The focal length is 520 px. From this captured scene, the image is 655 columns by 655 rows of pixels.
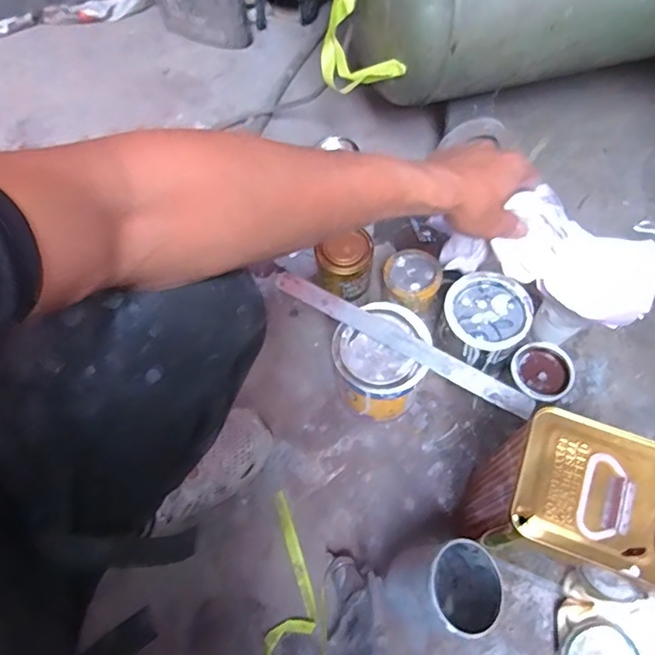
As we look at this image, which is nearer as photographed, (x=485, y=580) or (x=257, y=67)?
(x=485, y=580)

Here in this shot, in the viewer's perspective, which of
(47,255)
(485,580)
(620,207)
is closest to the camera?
(47,255)

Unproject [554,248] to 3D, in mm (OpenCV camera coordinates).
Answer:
(202, -70, 461)

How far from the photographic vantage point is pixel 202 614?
581 mm

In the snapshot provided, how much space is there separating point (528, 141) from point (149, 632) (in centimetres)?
83.8

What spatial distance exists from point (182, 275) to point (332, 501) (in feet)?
1.421

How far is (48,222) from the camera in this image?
20.3 cm

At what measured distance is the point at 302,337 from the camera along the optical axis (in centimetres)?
72.5

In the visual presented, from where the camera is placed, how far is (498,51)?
57.2 cm

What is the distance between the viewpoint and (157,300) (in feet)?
0.943

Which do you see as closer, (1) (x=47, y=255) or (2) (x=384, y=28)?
(1) (x=47, y=255)

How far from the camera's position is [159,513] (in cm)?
54.9

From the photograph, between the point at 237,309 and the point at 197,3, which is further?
the point at 197,3

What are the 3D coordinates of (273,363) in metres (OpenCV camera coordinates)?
(-0.074, 0.049, 0.711)

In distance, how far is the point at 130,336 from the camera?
0.956 ft

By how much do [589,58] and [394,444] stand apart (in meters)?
0.532

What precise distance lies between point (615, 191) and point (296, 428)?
24.16 inches

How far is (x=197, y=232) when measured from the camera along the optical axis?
0.883 feet

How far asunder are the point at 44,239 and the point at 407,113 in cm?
82.3

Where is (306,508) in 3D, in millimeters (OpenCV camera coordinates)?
(-25, 219, 629)

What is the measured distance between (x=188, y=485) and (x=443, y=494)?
30.3 centimetres

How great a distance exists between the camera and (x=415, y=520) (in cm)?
62.0

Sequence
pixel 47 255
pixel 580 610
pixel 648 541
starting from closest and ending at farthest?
1. pixel 47 255
2. pixel 648 541
3. pixel 580 610
